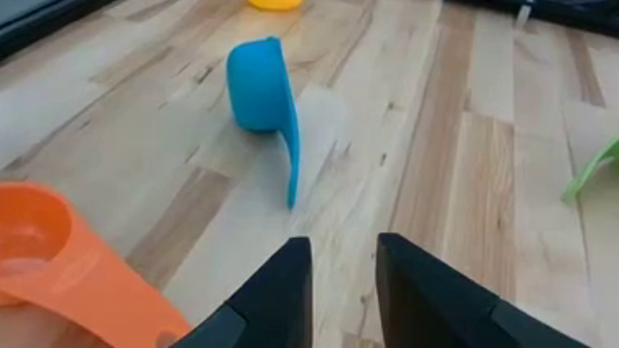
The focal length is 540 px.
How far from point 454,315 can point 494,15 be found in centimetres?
67.8

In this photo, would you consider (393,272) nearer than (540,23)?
Yes

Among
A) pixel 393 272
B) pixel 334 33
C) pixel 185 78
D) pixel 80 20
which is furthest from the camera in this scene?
pixel 334 33

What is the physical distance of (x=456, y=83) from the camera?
19.94 inches

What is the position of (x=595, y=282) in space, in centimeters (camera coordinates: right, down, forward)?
(16.9, 6.4, 32.1)

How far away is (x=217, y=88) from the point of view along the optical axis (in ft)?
1.41

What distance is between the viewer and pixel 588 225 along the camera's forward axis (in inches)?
14.30

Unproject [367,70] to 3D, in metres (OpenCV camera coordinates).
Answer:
(0.053, -0.097, 0.498)

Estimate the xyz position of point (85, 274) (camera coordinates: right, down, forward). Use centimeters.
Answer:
(-10.0, 4.5, 23.6)

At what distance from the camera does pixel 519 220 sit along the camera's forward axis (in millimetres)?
356

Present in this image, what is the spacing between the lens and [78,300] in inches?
8.98

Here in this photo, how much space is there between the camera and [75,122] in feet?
1.20

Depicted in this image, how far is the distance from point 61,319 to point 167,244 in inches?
2.60

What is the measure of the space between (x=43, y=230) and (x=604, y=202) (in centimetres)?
36.7

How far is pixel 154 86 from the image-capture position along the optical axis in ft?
1.38

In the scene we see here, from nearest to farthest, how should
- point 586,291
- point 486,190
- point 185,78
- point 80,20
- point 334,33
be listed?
point 586,291
point 486,190
point 185,78
point 80,20
point 334,33

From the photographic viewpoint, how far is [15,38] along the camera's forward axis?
425 mm

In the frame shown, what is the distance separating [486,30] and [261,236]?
17.56 inches

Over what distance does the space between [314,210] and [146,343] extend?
136mm

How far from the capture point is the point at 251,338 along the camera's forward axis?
0.210 feet

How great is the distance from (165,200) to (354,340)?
13.8 cm

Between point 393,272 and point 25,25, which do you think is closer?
point 393,272

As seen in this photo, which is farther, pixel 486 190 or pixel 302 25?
pixel 302 25
